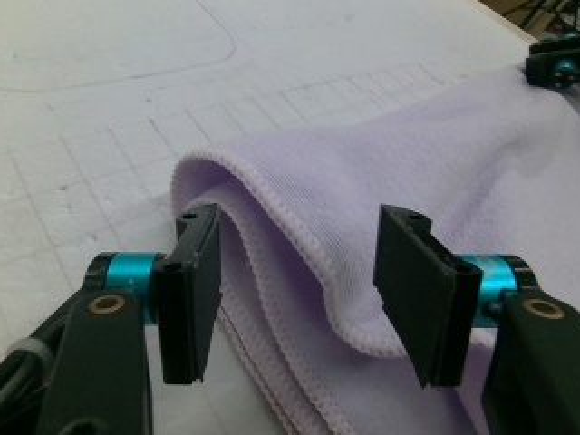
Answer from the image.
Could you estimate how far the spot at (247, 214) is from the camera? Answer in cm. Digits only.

11.5

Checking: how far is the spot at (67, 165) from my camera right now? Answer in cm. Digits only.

14.8

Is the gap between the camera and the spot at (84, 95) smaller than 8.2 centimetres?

No.

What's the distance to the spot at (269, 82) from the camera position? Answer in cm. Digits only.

22.7

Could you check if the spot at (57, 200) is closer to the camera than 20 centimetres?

Yes.

